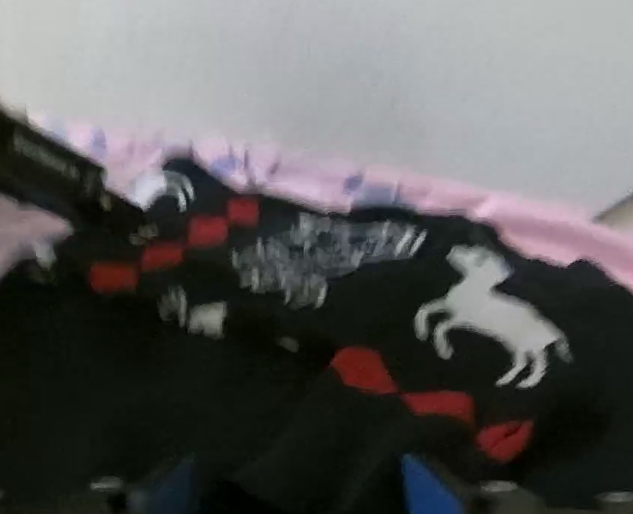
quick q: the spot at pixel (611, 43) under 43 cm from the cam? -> Yes.
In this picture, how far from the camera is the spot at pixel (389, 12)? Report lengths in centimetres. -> 30.6 cm.
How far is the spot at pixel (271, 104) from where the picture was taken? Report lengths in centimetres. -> 37.3 cm.
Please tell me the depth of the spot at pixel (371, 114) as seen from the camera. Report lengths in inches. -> 13.4 in.
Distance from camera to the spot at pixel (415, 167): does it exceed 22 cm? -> Yes.
